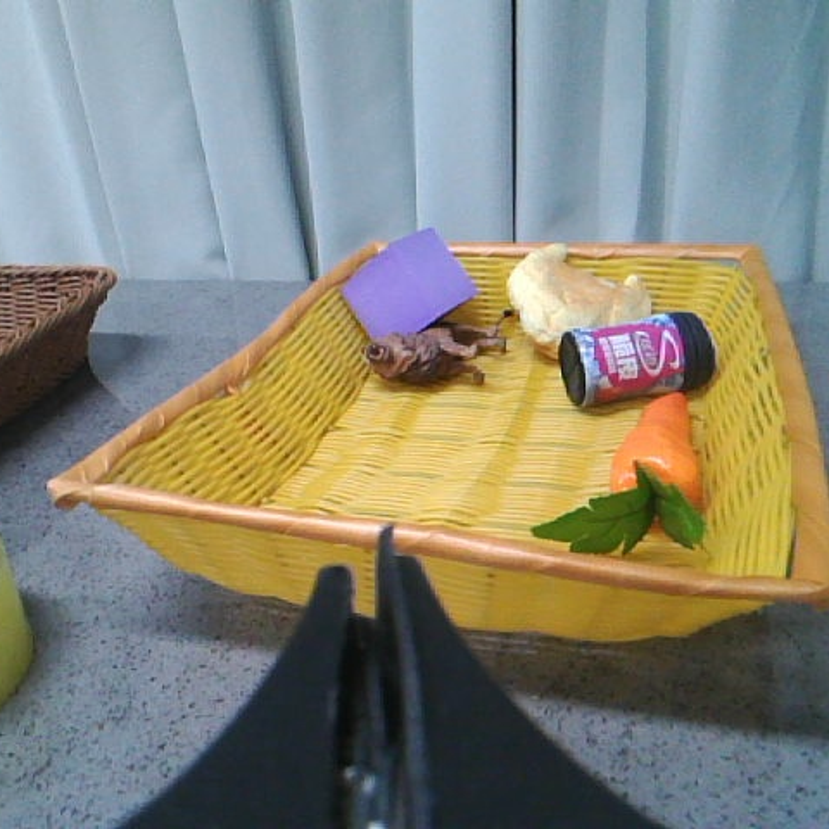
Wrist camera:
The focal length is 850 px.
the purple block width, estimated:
0.08 m.
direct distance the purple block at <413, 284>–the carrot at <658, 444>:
0.23 m.
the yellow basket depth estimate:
0.46 m.
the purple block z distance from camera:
0.58 m.
